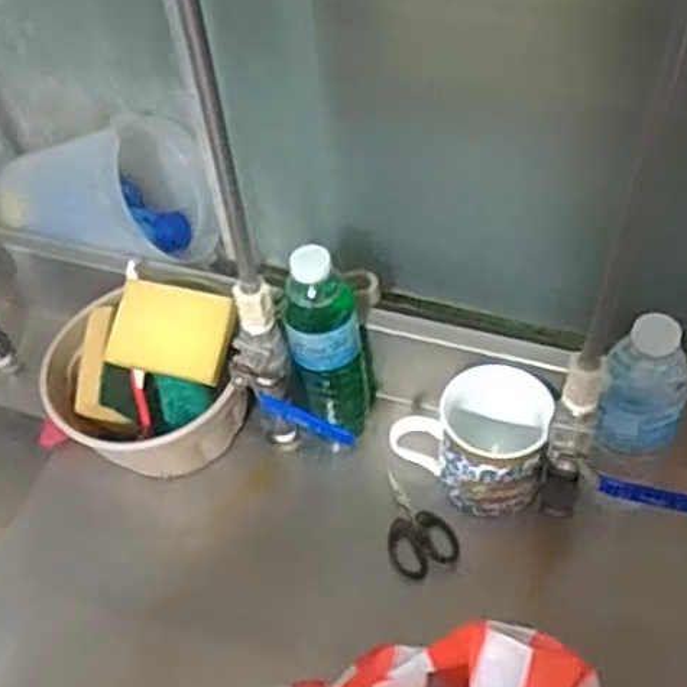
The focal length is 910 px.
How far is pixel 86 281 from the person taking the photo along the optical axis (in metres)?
0.855

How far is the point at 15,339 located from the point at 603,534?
600 millimetres

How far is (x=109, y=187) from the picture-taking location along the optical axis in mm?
795

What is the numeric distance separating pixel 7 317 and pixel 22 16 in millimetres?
288

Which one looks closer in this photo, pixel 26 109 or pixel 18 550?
pixel 18 550

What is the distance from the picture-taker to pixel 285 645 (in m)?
0.834

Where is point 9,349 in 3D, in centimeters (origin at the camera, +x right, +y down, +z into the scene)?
(-32.8, 0.6, 88.6)

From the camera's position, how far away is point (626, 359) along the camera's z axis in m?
0.643

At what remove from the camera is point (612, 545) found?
0.824m

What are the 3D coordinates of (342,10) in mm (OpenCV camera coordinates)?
(-1, -269, 735)

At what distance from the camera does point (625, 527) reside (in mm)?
820

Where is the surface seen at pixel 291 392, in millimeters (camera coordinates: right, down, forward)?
(-45, 42, 785)

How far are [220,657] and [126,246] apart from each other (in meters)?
0.382

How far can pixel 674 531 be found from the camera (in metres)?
0.808

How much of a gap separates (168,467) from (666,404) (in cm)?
40.2

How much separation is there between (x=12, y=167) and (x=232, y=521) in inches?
16.17

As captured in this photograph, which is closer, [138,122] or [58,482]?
[58,482]

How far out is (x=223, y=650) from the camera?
0.818m

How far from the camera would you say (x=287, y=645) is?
0.834 m

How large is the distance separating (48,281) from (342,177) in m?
0.305
